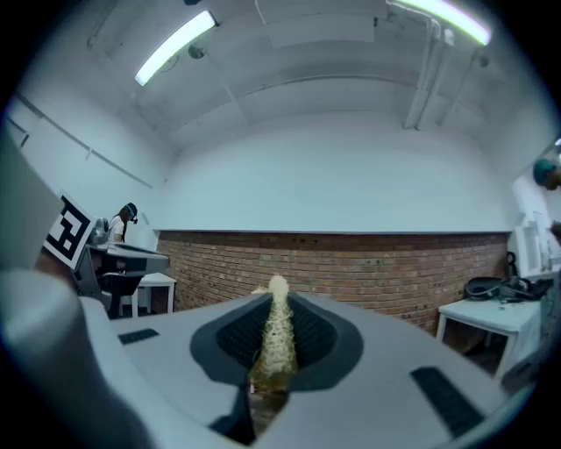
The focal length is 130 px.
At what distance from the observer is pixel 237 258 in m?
1.267

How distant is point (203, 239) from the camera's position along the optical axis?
144.7 cm

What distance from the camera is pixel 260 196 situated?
4.032 ft

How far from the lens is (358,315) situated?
64 millimetres

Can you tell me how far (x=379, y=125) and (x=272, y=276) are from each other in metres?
2.074

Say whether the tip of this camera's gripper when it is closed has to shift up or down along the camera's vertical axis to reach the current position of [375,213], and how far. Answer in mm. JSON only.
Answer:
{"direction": "up", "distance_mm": 160}

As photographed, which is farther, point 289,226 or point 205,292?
point 205,292

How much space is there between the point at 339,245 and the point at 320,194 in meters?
0.470

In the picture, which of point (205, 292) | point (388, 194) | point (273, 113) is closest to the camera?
point (388, 194)

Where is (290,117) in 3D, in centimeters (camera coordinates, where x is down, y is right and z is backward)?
(-147.6, 11.8, -149.2)

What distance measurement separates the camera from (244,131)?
5.364 feet

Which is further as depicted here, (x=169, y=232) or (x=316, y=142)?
(x=169, y=232)

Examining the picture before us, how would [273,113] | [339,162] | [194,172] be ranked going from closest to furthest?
[339,162]
[273,113]
[194,172]

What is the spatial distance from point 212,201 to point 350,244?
1.477 m

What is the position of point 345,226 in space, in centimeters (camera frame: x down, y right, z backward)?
(-0.2, 49.4, -96.3)

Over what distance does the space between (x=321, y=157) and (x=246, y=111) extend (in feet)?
4.348

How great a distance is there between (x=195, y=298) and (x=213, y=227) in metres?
0.859

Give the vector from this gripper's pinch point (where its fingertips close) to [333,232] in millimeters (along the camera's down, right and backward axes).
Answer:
(-6, 415, -897)

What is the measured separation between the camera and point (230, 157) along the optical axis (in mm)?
1535

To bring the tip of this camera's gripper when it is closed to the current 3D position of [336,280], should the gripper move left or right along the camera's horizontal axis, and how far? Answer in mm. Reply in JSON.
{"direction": "right", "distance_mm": 449}

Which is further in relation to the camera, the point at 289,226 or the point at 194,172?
the point at 194,172

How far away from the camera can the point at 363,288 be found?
91.1cm

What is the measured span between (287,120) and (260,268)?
185.2 centimetres

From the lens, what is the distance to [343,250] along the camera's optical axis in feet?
3.429

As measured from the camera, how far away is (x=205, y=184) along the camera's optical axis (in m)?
1.514

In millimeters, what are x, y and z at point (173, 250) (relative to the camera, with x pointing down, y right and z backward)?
(331, -1523, -1552)

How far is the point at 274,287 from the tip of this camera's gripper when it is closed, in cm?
1.2
